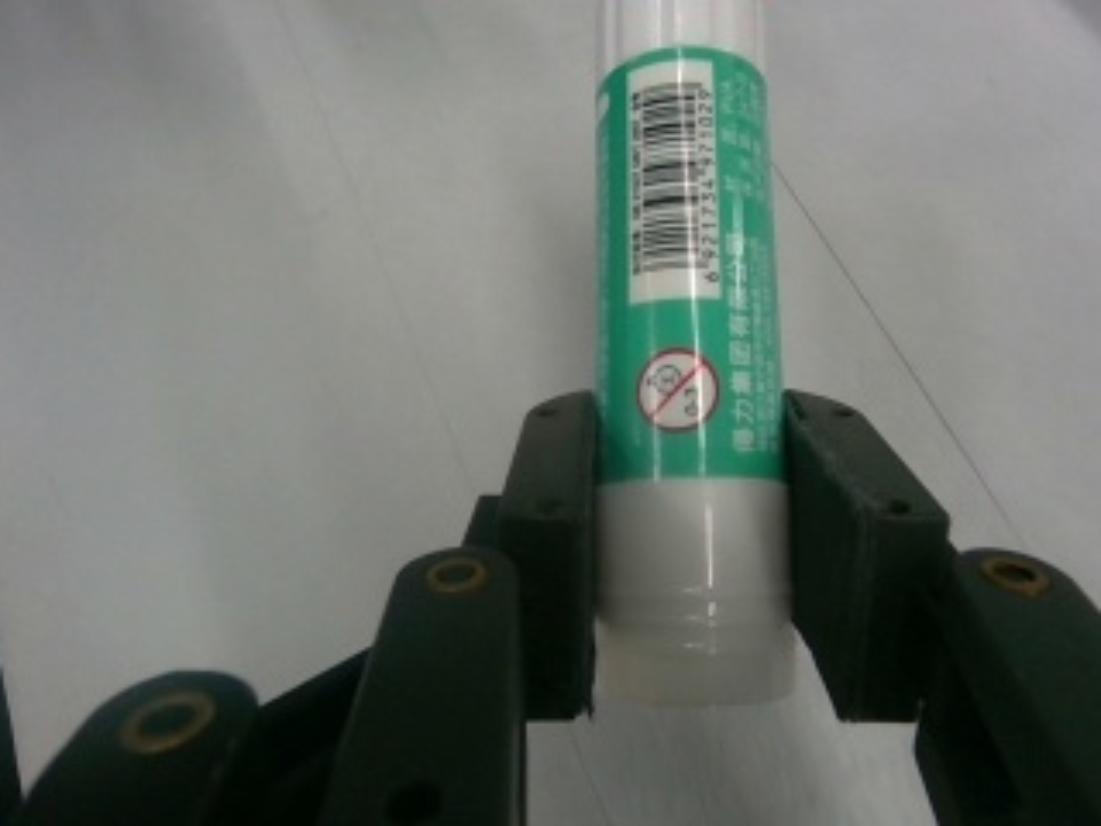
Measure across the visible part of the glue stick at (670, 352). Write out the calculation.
Physical span ≈ 1.9 cm
Edge pixels: (601, 353), (777, 352)
Apparent span = √((777 - 601)² + (353 - 352)²) = 176 px
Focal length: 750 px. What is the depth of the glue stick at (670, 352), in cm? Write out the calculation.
Depth = focal length · physical span / apparent span = 750 · 1.9 / 176 = 8.1 cm
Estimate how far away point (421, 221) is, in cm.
17.8
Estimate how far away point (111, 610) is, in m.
0.160
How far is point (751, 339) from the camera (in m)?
0.081
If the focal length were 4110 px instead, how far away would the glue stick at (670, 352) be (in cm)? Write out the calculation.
Depth = focal length · physical span / apparent span = 4110 · 1.9 / 176 = 44.4 cm
